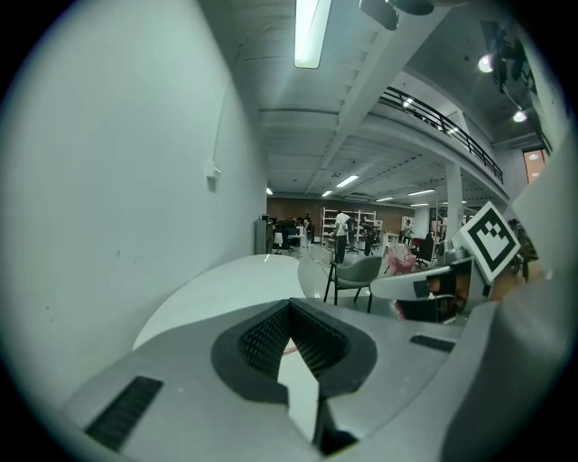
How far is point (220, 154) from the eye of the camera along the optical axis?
789 millimetres

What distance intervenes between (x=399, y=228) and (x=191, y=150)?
20.798 ft

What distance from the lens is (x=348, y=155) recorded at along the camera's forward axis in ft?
9.142

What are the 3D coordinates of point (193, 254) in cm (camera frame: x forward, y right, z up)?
(61.0, -47.2, -11.1)

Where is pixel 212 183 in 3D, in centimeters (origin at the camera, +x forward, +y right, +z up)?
(74.6, -45.3, 30.1)

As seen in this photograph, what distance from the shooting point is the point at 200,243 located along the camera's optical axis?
2.207ft

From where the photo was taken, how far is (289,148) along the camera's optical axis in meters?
2.655

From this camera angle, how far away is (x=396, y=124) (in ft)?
4.612

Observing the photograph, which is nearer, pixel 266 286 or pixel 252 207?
pixel 266 286

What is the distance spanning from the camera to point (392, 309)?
1.437 meters

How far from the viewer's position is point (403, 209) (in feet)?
14.569

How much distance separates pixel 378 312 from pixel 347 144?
2956 mm

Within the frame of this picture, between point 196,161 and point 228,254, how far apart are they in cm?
69.6

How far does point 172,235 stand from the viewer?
1.539 feet

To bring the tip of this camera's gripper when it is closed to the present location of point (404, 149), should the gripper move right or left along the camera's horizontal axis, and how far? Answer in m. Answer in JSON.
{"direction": "right", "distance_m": 2.407}

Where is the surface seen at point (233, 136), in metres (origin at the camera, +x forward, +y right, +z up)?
(0.921, -0.430, 0.772)

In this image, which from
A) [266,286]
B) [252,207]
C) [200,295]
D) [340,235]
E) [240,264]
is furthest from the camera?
[340,235]

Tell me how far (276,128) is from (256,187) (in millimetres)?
1178

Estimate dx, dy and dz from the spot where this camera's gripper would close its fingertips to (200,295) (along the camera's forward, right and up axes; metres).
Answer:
(0.363, -0.362, -0.201)

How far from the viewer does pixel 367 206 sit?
186.38 inches

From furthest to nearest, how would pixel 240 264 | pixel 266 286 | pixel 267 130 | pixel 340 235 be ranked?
pixel 340 235 > pixel 267 130 > pixel 240 264 > pixel 266 286

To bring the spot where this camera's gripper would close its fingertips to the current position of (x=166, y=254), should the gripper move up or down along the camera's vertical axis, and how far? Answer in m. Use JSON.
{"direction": "down", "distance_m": 0.033}

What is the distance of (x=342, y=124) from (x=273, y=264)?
1.937m

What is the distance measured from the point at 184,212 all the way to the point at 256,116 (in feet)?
5.490

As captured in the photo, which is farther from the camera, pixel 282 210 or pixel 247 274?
pixel 282 210

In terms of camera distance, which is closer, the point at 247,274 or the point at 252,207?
the point at 247,274

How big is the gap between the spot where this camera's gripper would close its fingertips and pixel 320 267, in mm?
3819
